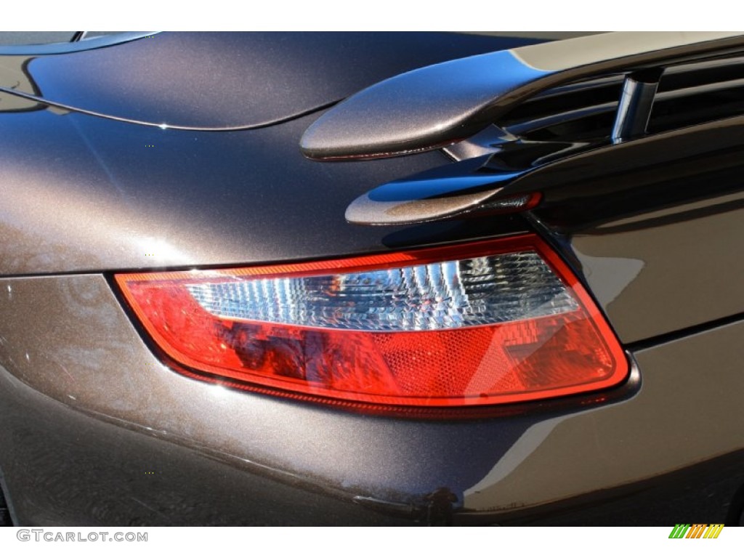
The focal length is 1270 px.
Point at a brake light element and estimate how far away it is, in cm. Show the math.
Location: (388, 328)
Opposite edges: (138, 317), (611, 332)
Apparent size = √((611 − 138)² + (332 − 317)²) = 473 px
Actual size ≈ 42.0 cm
Depth = focal length × actual size ÷ apparent size = 1270 × 42.0 ÷ 473 = 112.8 cm
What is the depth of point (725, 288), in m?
1.142
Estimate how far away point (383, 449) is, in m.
1.111
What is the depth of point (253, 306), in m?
1.141
